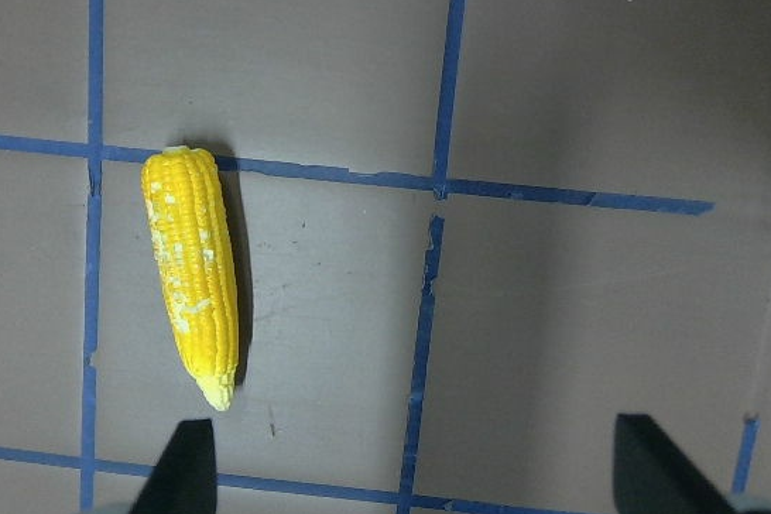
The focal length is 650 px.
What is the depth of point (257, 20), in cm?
42.8
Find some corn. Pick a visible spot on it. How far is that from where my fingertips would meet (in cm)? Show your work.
Where the fingertips would meet: pixel (409, 432), depth ~ 16.0 cm
Corn: pixel (180, 184), depth ~ 40.2 cm
Ahead = object depth - fingertip depth = 40.2 - 16.0 = 24.2 cm
Right of the fingertips ~ -12.2 cm
Down from the fingertips ~ -6.6 cm
Straight-line distance = sqrt(ahead**2 + right**2 + down**2) = sqrt(24.2**2 + (-12.2)**2 + (-6.6)**2) = 27.9 cm
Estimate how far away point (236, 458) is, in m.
0.482
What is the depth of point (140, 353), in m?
0.471
